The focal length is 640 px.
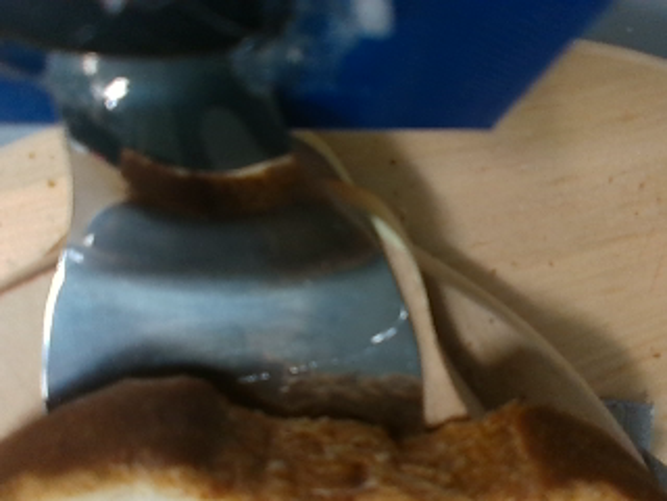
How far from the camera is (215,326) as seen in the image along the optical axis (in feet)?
0.251

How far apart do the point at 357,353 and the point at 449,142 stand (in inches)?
1.43

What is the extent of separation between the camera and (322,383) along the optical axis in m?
0.079

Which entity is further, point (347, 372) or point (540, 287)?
point (540, 287)

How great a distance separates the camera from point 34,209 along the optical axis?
3.67 inches

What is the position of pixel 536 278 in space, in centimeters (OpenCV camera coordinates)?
(3.1, 0.5, 10.4)

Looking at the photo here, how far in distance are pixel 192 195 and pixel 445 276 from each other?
0.117ft

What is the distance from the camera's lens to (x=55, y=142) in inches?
3.60

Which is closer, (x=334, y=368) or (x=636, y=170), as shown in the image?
(x=334, y=368)

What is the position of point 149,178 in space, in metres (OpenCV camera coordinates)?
(-0.023, -0.008, 0.076)

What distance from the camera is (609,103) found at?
9.7 centimetres

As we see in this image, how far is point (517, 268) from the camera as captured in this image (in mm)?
103

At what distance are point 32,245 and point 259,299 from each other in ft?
0.133

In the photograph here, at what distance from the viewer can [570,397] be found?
0.092m

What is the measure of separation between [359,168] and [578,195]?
0.035m

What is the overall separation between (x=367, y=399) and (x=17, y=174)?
5.9 cm

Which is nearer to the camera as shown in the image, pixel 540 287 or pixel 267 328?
pixel 267 328

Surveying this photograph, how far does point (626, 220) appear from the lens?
102 millimetres

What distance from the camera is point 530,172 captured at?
99mm

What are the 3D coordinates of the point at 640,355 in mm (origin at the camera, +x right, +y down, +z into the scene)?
(51, 18, 110)
